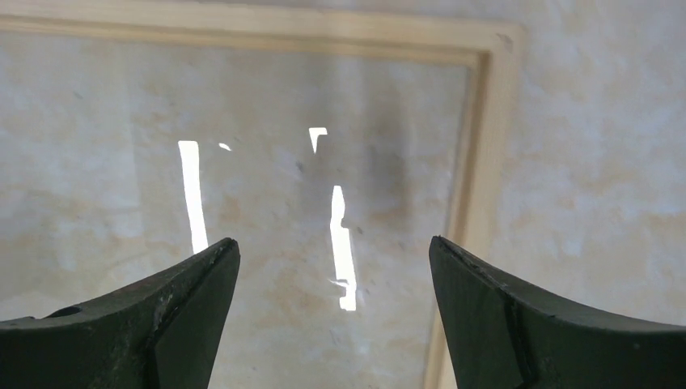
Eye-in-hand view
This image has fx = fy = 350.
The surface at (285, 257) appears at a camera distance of 9.3 in.
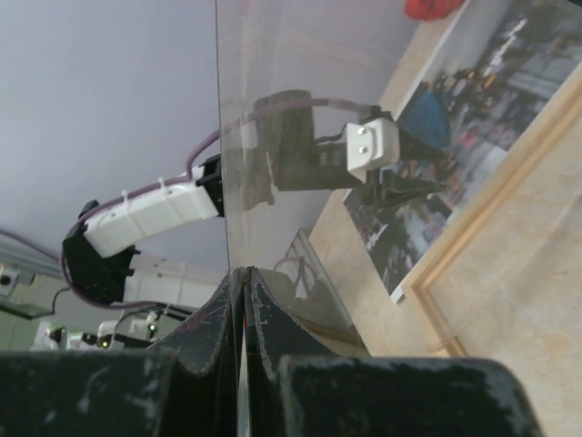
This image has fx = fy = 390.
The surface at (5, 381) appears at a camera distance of 1.2 in.
